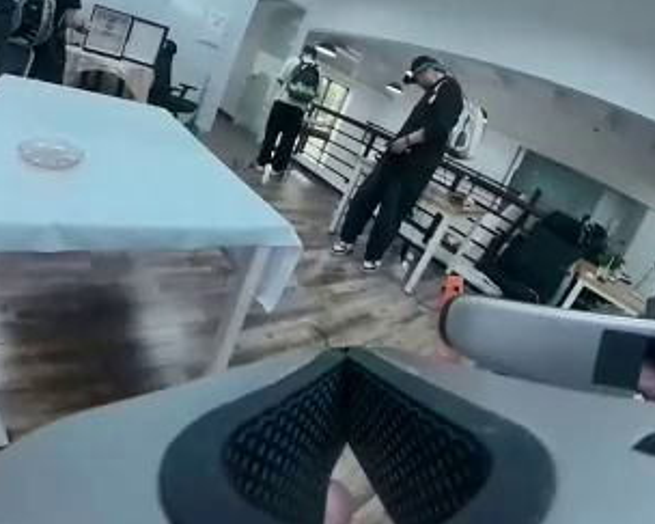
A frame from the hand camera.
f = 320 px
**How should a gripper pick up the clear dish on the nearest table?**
Gently, by its rim

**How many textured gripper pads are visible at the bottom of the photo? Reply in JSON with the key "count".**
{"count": 2}

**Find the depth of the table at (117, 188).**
0.66 m

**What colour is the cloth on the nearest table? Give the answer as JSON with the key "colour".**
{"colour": "light blue"}

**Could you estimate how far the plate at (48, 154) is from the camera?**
0.61 m

